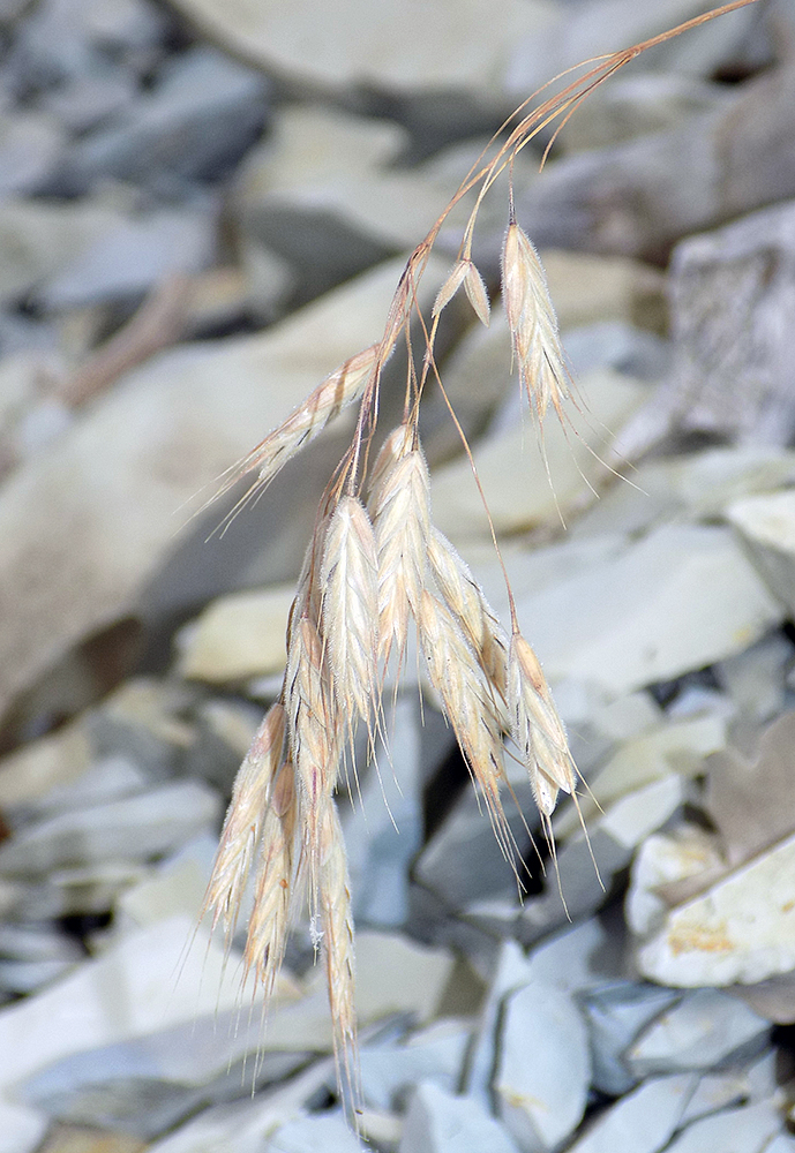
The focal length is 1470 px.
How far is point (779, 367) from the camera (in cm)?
22.4
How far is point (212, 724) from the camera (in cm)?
21.2
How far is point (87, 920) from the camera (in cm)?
20.5
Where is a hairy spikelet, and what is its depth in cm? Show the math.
Position in the image: (338, 946)
Endpoints: (329, 803), (354, 1102)
Apparent span = √((354 - 329)² + (1102 - 803)²) = 300 px
Real span ≈ 2.7 cm
Depth = focal length · real span / apparent span = 1470 · 2.7 / 300 = 13.2 cm
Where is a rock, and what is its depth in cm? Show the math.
Position in the image: (651, 610)
Endpoints: (533, 642), (759, 582)
Apparent span = √((759 - 533)² + (642 - 582)²) = 234 px
Real span ≈ 3.0 cm
Depth = focal length · real span / apparent span = 1470 · 3.0 / 234 = 18.8 cm
